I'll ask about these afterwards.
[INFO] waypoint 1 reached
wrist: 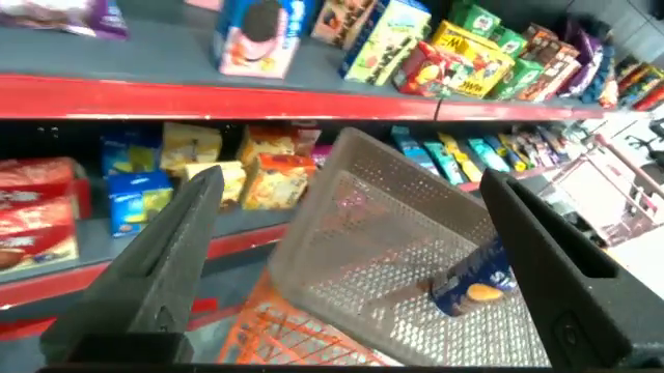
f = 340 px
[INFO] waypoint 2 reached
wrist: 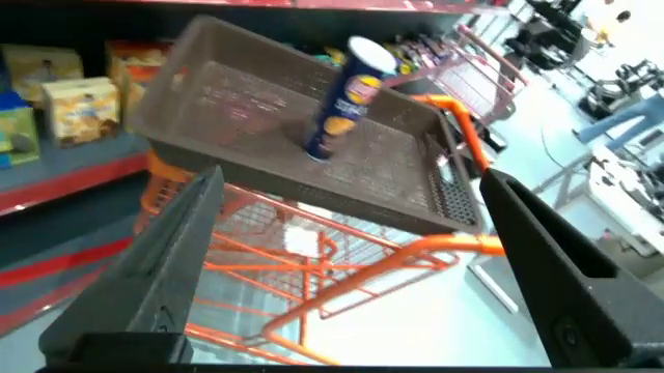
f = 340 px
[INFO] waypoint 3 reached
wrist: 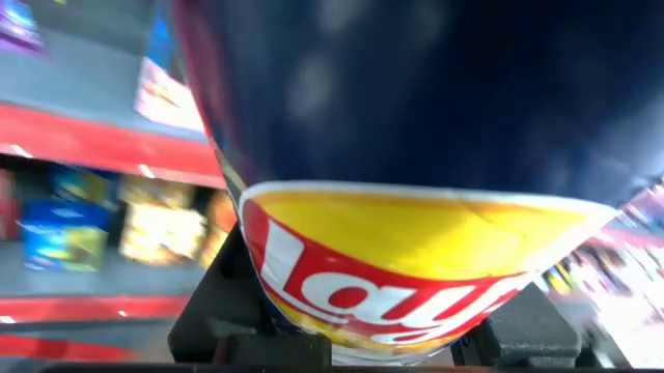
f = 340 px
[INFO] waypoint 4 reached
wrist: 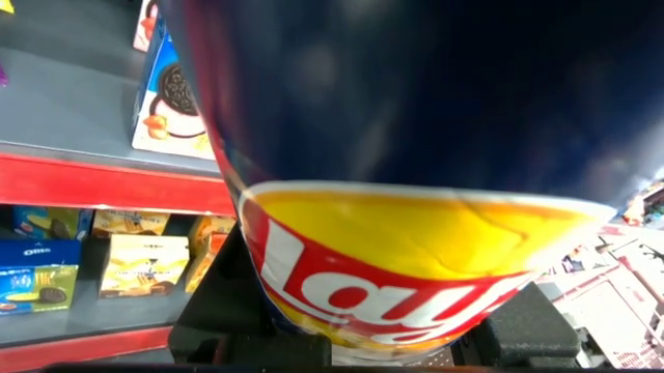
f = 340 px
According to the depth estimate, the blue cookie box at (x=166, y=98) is 28 centimetres from the camera.
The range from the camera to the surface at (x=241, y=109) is 4 centimetres.
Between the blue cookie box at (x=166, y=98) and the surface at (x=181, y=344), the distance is 25 centimetres.
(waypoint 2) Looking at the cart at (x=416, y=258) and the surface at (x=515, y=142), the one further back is the surface at (x=515, y=142).
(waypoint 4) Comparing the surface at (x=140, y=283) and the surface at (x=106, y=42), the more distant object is the surface at (x=140, y=283).
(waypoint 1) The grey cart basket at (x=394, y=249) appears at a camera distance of 57 centimetres.
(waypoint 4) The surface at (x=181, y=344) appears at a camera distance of 7 centimetres.
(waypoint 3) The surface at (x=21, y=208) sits 55 centimetres from the camera.
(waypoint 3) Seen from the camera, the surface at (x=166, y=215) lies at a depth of 58 centimetres.
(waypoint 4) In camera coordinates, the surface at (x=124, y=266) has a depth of 52 centimetres.
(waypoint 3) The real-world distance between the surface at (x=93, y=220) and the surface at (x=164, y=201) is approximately 14 centimetres.
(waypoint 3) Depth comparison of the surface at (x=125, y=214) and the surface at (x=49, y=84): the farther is the surface at (x=125, y=214).
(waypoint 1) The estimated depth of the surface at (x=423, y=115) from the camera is 69 centimetres.
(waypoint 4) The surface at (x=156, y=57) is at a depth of 26 centimetres.
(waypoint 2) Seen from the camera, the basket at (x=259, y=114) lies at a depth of 63 centimetres.
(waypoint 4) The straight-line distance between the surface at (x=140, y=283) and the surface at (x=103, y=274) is 6 centimetres.
